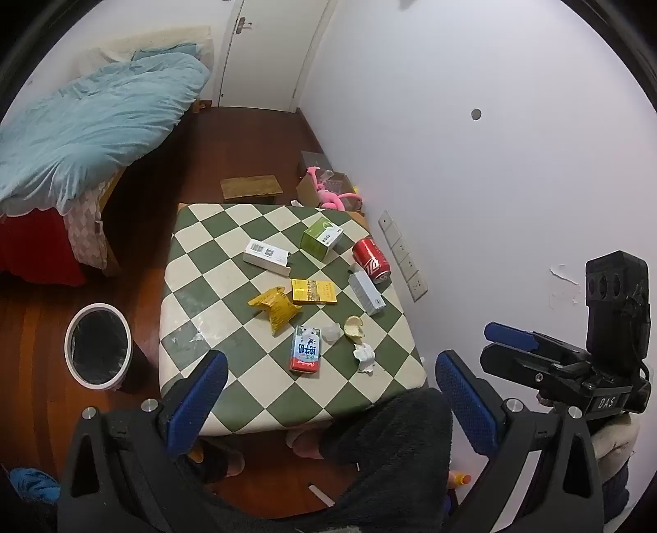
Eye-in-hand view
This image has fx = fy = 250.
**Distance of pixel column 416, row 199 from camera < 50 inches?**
yes

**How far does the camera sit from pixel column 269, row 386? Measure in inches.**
17 inches

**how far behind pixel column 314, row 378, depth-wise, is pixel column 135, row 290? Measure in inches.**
14 inches

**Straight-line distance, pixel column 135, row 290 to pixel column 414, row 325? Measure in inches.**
47 inches

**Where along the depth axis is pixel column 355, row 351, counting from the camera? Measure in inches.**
20 inches

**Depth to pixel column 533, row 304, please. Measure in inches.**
21 inches

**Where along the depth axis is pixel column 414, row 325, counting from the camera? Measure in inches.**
40 inches

